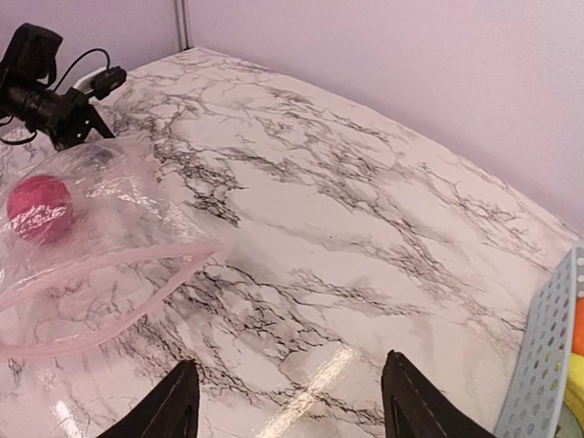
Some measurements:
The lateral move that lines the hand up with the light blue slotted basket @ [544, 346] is 207 mm right.
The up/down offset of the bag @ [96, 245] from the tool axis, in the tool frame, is 66 mm down.
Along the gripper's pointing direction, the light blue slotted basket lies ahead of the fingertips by 51 mm.
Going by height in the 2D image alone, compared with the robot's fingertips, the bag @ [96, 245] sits higher.
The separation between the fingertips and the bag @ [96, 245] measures 279 mm.
